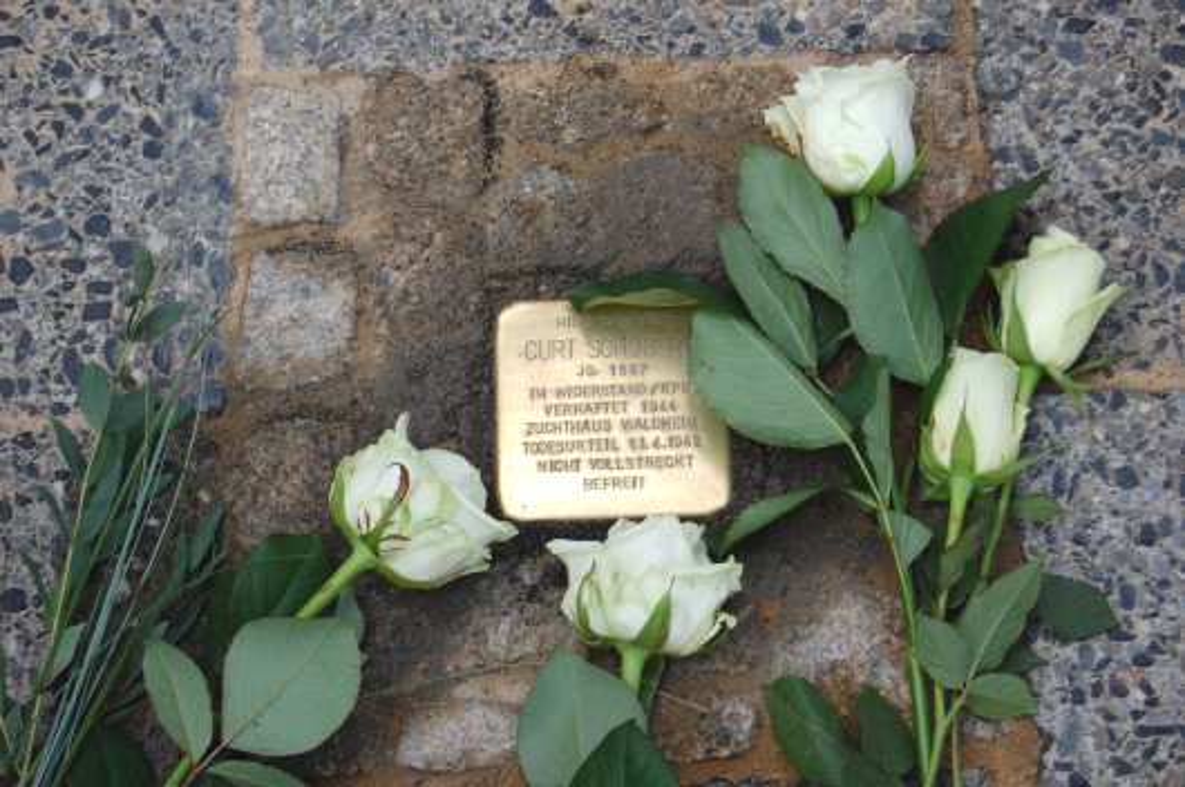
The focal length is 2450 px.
the green leaf seen at (893, 296) to the grey stone block seen at (291, 155) dist: 28 cm.
the green leaf seen at (893, 296) distance from lens: 101 cm.
the grey stone block seen at (291, 155) camera range: 109 cm.
distance camera to pixel (671, 636): 97 cm.
the thorny stem seen at (906, 618)–the brass memorial plaque seen at (604, 416) distance: 16 cm.
